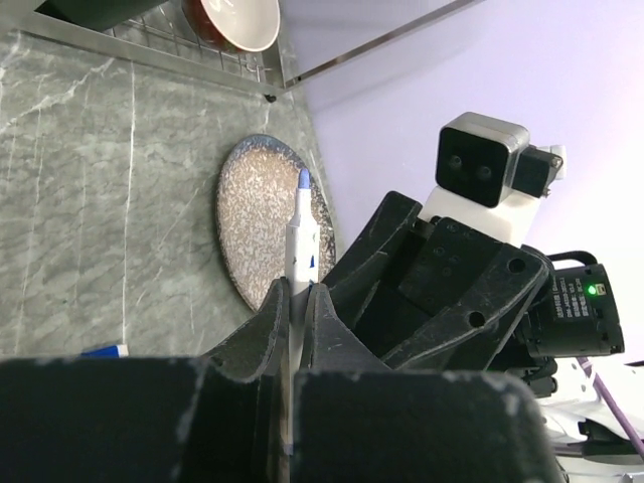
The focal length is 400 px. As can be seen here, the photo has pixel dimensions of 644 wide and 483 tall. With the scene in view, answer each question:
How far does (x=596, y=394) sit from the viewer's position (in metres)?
0.348

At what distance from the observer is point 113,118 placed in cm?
35.9

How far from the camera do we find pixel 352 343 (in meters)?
0.087

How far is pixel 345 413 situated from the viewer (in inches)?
1.22

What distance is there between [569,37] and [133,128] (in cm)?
61.9

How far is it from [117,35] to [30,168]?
17.2 cm

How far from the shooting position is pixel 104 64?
0.361 metres

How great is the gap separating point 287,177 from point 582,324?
44.2cm

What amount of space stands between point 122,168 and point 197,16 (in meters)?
0.186

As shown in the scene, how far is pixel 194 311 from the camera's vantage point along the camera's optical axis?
40.3 centimetres

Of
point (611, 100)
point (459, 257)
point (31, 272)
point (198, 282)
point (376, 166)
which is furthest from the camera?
point (376, 166)

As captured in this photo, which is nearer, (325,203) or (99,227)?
(99,227)

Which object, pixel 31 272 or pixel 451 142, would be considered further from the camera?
pixel 31 272

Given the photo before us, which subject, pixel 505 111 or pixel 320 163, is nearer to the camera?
pixel 505 111

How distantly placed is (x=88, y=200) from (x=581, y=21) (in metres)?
0.689

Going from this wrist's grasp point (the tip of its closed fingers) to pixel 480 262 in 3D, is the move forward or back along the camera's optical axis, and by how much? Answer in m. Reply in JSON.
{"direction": "forward", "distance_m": 0.046}

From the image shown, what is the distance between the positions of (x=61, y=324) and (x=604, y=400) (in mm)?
459

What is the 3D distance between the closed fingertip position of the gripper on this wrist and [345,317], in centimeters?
6.6

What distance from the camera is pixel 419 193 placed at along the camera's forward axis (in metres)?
0.727

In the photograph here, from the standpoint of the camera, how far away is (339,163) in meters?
0.780

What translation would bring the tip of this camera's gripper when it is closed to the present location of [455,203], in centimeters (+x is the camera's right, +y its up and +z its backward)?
(8.4, 4.1, -7.8)

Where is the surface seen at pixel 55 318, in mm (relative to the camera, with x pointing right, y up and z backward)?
(-195, -55, -287)

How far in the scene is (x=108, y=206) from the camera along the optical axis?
340 millimetres

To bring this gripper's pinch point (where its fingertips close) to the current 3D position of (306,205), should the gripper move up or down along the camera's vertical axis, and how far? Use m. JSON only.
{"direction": "up", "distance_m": 0.031}

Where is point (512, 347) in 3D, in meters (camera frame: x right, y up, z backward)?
(0.142, -0.076, -0.288)

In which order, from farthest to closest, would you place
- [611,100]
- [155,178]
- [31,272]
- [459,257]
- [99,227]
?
[611,100]
[155,178]
[99,227]
[31,272]
[459,257]

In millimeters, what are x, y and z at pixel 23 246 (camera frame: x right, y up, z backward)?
(-211, -1, -277)
